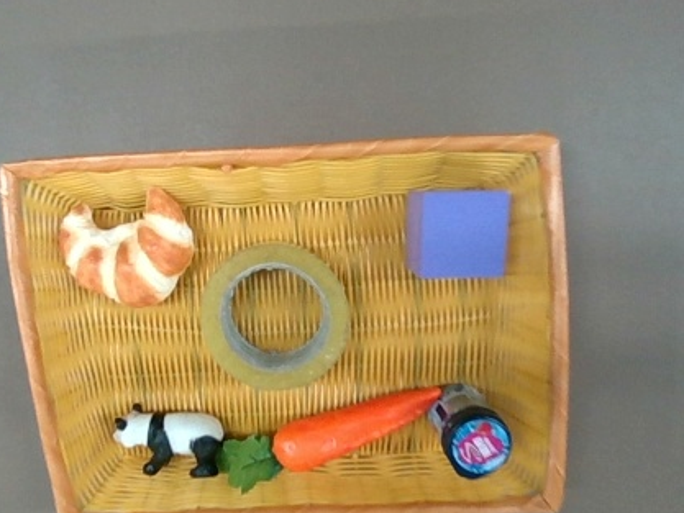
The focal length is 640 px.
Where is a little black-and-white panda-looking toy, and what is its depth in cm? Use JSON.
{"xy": [171, 435], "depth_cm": 51.3}
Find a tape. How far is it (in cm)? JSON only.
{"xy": [255, 366], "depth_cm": 48.5}
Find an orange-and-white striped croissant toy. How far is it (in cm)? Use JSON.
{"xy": [132, 263], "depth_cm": 46.6}
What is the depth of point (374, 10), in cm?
48.1
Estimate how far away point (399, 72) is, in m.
0.489
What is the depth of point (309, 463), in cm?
51.2
